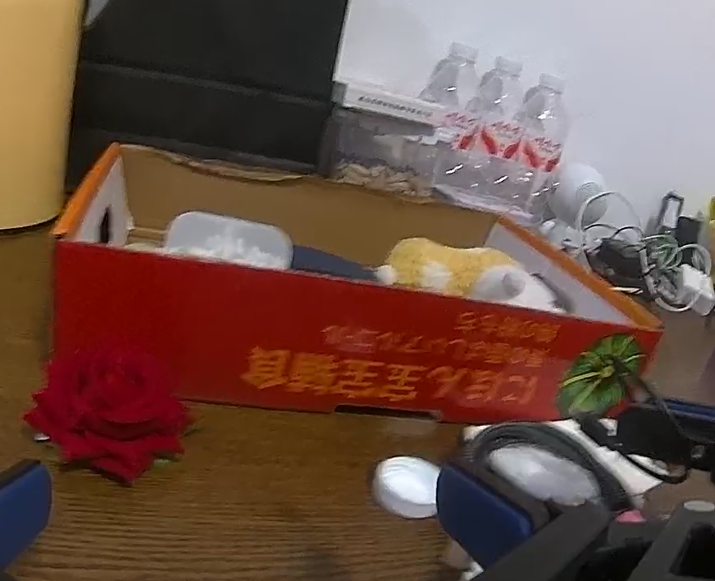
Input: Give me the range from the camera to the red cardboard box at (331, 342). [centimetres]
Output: Roughly 26.6 cm from the viewpoint.
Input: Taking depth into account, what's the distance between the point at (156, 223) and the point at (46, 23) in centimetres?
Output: That's roughly 17.6 cm.
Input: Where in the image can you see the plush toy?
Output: (459, 268)
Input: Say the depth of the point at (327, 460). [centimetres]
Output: That's 25.2 cm.
